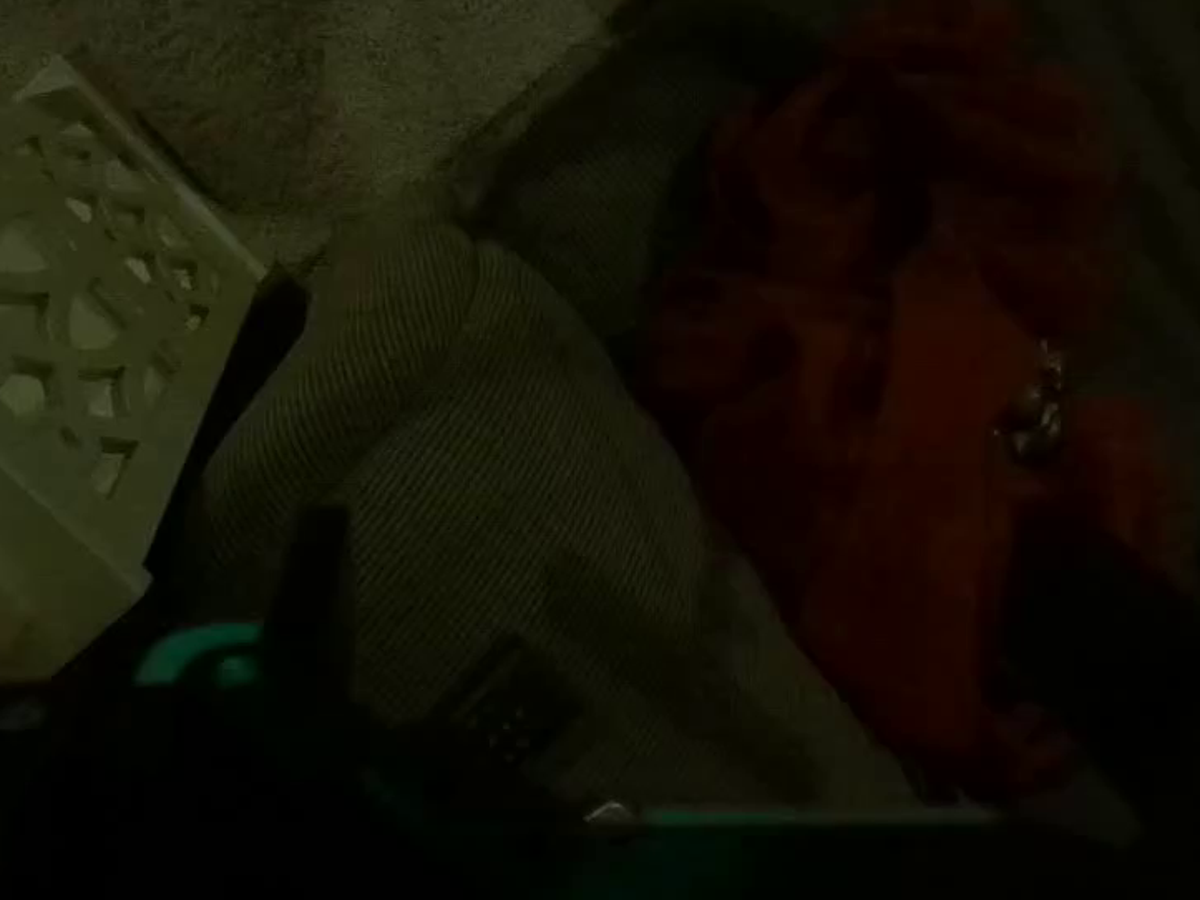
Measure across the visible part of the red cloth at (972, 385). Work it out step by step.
Actual span: about 29.3 cm
Endpoints: (739, 539), (1105, 298)
Span in the image = sqrt((1105 - 739)^2 + (539 - 298)^2) = 438 px
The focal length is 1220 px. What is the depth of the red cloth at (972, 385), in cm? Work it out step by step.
Depth = focal length * actual span / span in the image = 1220 * 29.3 / 438 = 81.6 cm
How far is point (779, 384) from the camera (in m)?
0.730
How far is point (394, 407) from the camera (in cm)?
66.2
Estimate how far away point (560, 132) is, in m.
0.830
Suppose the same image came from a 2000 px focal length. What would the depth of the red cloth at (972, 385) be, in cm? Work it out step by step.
Depth = focal length * actual span / span in the image = 2000 * 29.3 / 438 = 133.8 cm
